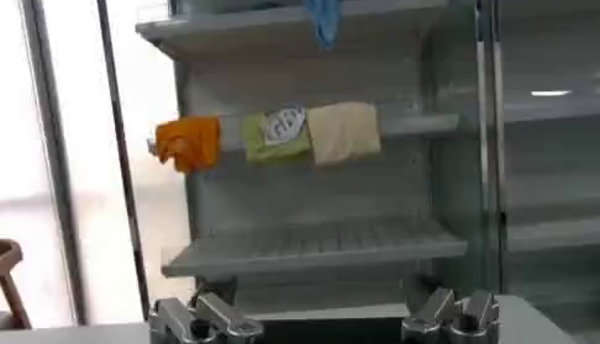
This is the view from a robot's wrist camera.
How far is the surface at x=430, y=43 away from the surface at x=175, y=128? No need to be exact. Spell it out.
eighty-nine centimetres
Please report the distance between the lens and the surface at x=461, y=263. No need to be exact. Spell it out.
one hundred twenty-nine centimetres
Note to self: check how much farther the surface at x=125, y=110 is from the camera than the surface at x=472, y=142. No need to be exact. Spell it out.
seventy-three centimetres
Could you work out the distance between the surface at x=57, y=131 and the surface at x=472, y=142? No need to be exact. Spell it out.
one hundred seventy-five centimetres
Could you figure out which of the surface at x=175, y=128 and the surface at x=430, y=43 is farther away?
the surface at x=430, y=43
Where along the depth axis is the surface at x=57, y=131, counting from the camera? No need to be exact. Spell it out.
one hundred eighty-eight centimetres
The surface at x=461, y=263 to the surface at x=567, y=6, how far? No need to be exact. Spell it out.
eighty-eight centimetres
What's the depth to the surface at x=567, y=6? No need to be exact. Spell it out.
one hundred twenty-nine centimetres
